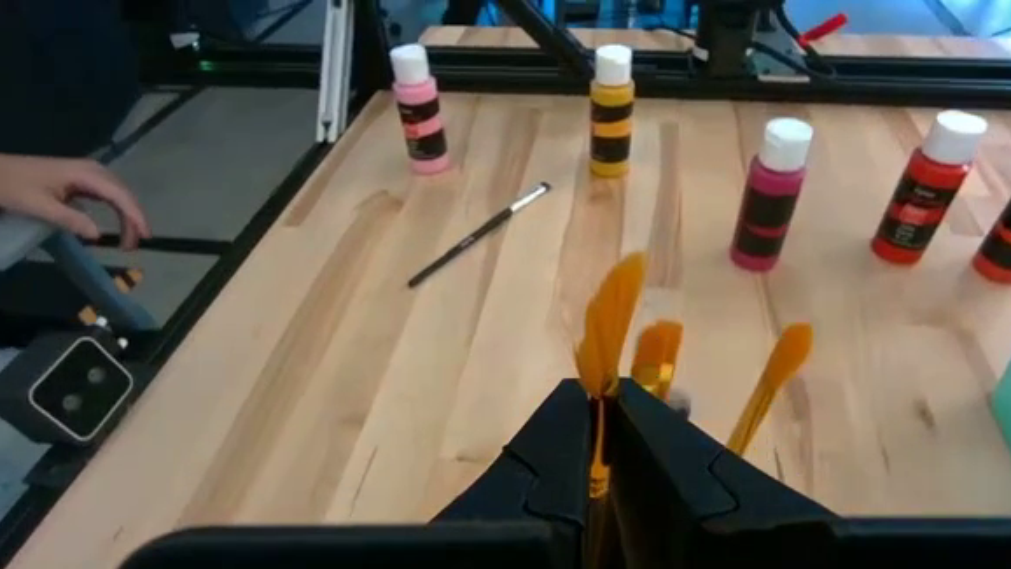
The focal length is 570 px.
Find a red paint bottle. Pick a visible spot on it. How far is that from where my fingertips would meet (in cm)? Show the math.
Where the fingertips would meet: pixel (609, 406), depth ~ 10.9 cm
Red paint bottle: pixel (933, 177), depth ~ 34.6 cm
Forward = object depth - fingertip depth = 34.6 - 10.9 = 23.7 cm
Right of the fingertips ~ 22.2 cm
Down from the fingertips ~ -9.9 cm
Total distance = sqrt(forward**2 + right**2 + down**2) = sqrt(23.7**2 + 22.2**2 + (-9.9)**2) = 33.9 cm
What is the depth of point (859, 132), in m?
0.518
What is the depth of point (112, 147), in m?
2.205
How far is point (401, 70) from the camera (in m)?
0.430
